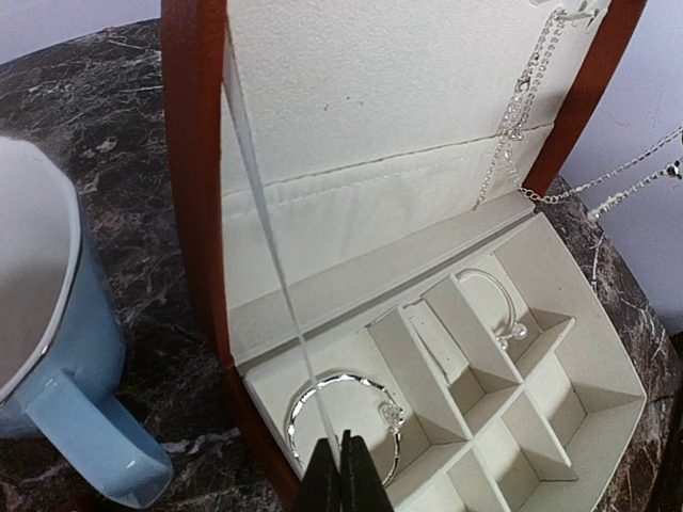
Along the camera's viewing axis, the spot at (550, 158) is 21.0 cm out.
The distance between the camera and the spot at (138, 74) comes out to 24.9 cm.
From the viewpoint of this photo, the spot at (509, 322) is 24.3 cm away.
The range from the camera to the spot at (433, 186) is 15.5 cm.
Of the spot at (124, 476) and the spot at (614, 186), the one nearer the lens is the spot at (124, 476).
The spot at (126, 472) is at a depth of 6.3 cm.
Straight-line distance, the spot at (433, 186) to the spot at (550, 158): 12.0 cm.
The real-world distance between the spot at (124, 476) and the spot at (138, 74) is approximately 29.8 cm.
